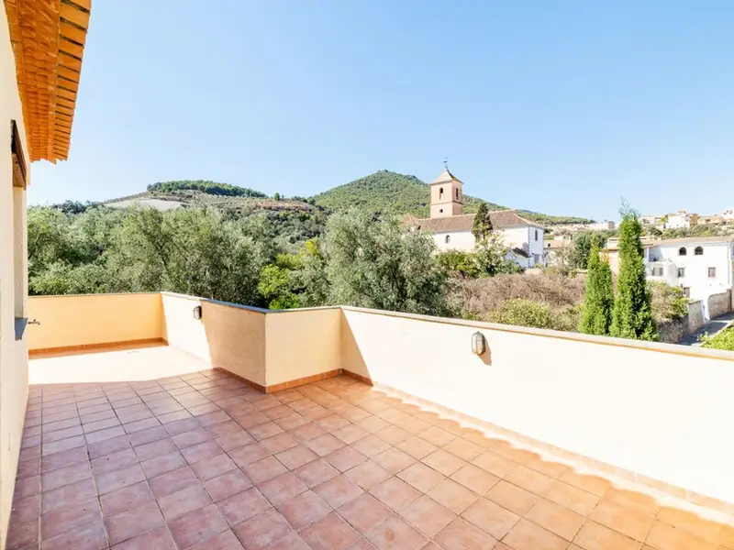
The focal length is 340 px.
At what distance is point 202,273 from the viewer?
39.6 feet

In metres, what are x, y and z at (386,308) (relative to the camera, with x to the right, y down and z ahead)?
(0.64, 1.09, 11.09)

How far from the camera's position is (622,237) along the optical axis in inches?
442

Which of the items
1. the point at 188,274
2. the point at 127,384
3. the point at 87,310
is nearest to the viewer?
the point at 127,384

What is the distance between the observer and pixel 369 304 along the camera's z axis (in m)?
11.1

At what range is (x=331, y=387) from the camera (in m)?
4.30

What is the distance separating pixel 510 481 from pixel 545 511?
1.12ft

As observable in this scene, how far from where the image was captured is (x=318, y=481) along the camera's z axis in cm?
242

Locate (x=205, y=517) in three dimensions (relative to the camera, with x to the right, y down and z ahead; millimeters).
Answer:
(-969, 1460, 2043)

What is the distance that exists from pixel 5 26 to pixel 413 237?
1022 centimetres

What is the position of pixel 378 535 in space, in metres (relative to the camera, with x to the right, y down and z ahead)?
(0.06, 1.46, 1.90)

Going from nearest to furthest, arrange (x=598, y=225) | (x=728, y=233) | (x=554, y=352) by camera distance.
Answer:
(x=554, y=352)
(x=728, y=233)
(x=598, y=225)

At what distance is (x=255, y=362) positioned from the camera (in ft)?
13.9

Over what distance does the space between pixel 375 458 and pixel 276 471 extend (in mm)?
772

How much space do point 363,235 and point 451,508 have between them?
982 cm

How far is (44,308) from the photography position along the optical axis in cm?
588

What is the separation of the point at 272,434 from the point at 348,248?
8.85 m

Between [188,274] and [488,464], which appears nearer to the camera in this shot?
[488,464]

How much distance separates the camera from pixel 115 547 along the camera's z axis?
5.90ft

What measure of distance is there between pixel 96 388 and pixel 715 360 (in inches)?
241

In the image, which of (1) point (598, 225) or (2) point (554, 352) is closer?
(2) point (554, 352)

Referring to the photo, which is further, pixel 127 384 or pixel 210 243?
pixel 210 243

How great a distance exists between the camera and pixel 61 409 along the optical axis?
3709mm
